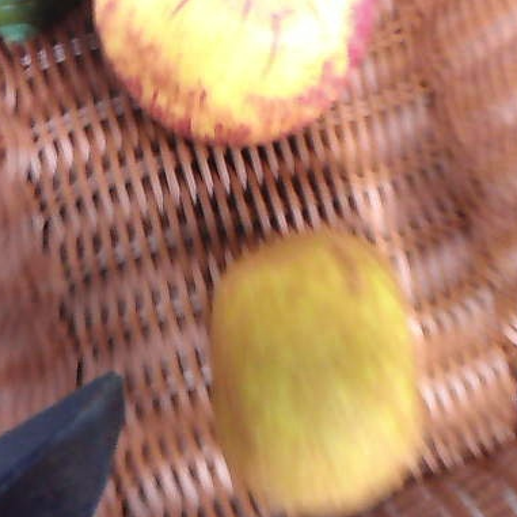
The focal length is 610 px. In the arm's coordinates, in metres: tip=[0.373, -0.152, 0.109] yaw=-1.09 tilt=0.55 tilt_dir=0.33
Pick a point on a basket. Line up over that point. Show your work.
Basket: at (61, 236)
Where the gripper would land: (320, 382)
Gap right in the image ≈ -0.076 m
Gap up in the image ≈ 0.042 m
Image right, in the arm's axes = (cos(yaw), sin(yaw)) = (cos(-1.09), sin(-1.09)) = (0.462, -0.887)
Image up, in the arm's axes = (-sin(yaw), cos(yaw)) = (0.887, 0.462)
Move = gap right · image right + gap up · image up = -0.076 · (0.462, -0.887) + 0.042 · (0.887, 0.462) = (0.002, 0.087) m
Goal = tip + move = (0.373, -0.152) + (0.002, 0.087) = (0.375, -0.065) m
Distance to move = √(0.002² + 0.087²) = 0.087 m
Lined up to begin with (within 0.02 m)? 0.087 ≥ 0.02, so no
